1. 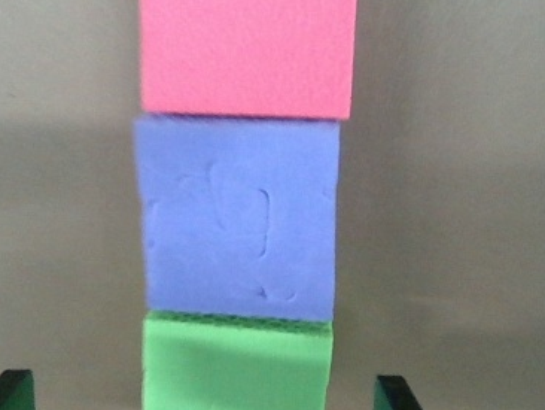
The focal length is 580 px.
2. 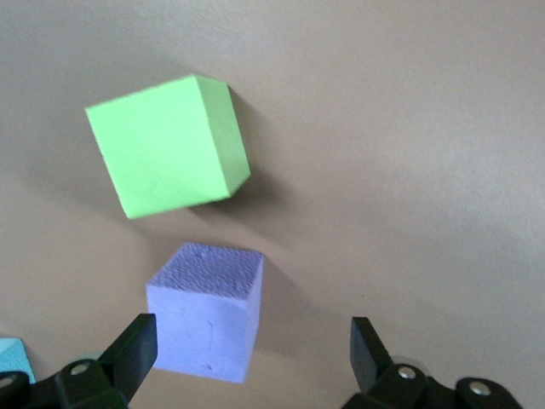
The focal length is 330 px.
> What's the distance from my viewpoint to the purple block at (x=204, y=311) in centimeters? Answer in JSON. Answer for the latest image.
{"value_cm": 19.0}
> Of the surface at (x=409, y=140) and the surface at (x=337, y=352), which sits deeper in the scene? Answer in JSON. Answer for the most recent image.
{"value": "surface at (x=337, y=352)"}
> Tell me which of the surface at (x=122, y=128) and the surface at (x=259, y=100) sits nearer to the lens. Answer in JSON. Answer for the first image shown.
{"value": "surface at (x=259, y=100)"}
